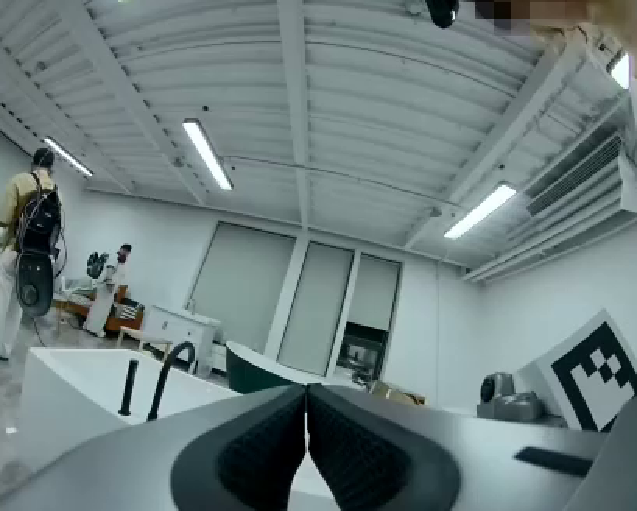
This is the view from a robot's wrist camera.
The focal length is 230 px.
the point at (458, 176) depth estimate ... 7.3 feet
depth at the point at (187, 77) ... 5.9 feet
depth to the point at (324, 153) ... 8.4 feet
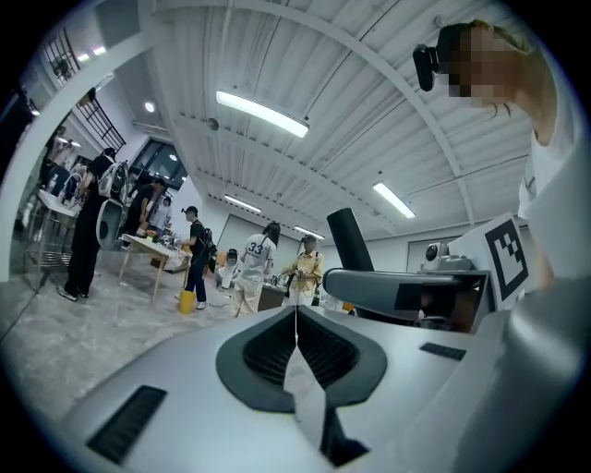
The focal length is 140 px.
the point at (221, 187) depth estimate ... 12.6 feet
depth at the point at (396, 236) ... 11.1 feet
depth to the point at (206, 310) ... 6.3 feet
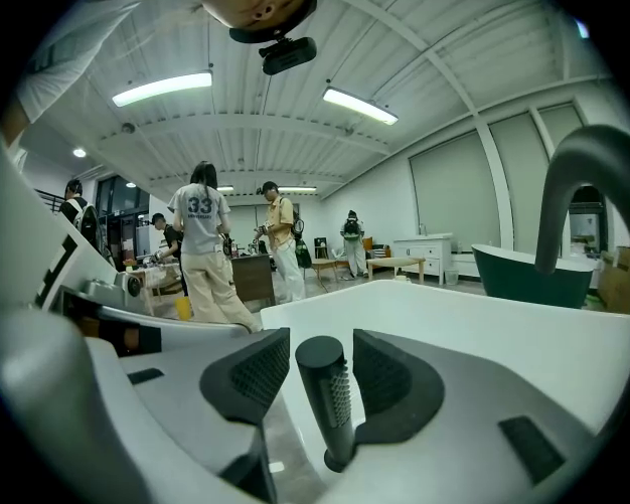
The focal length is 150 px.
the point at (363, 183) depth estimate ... 13.4 feet
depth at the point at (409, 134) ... 7.6 feet
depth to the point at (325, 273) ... 13.1 feet
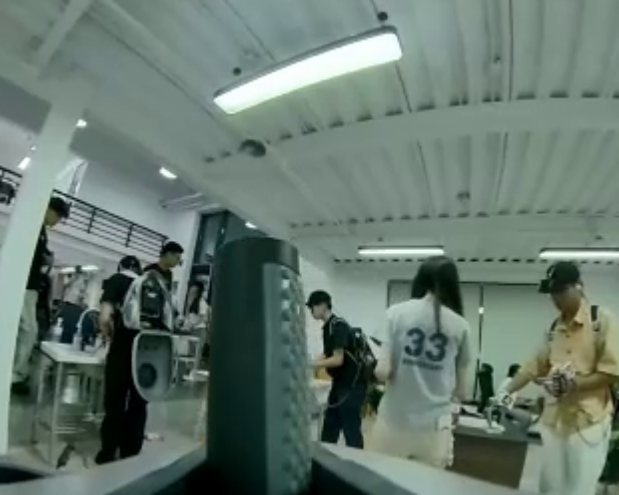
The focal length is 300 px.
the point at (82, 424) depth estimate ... 6.0 feet
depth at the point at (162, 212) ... 19.4 feet
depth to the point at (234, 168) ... 10.1 feet
